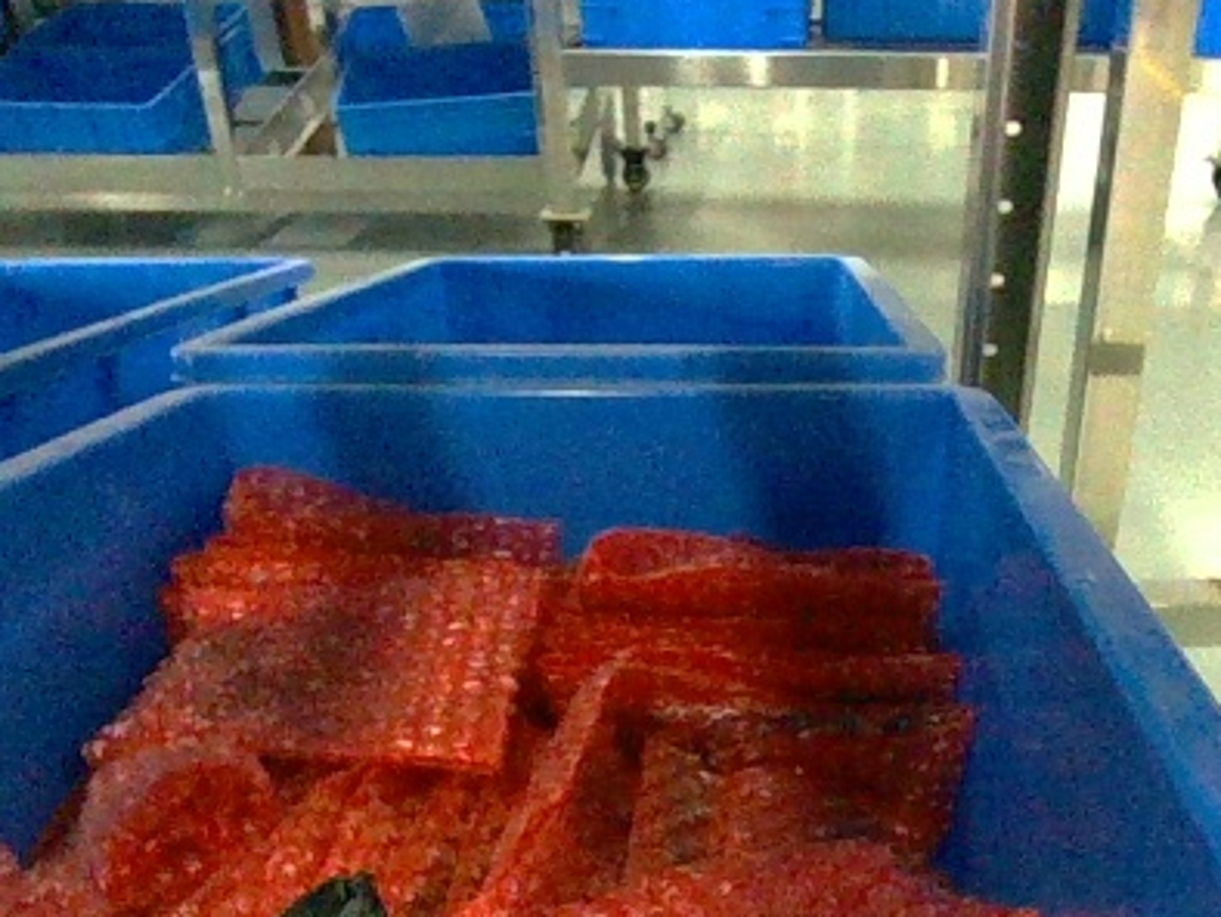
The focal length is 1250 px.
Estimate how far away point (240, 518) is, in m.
0.503
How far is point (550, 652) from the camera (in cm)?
44.5
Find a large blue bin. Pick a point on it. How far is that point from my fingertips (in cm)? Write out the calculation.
Where the fingertips would meet: at (871, 914), depth ≈ 10.1 cm
Large blue bin: at (441, 317), depth ≈ 94.7 cm
Ahead = object depth − fingertip depth = 94.7 − 10.1 = 84.6 cm
Right of the fingertips ≈ -25.1 cm
Down from the fingertips ≈ -26.3 cm
Total distance = √(ahead² + right² + down²) = √(84.6² + (-25.1)² + (-26.3)²) = 92.1 cm
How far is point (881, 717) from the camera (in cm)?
44.2
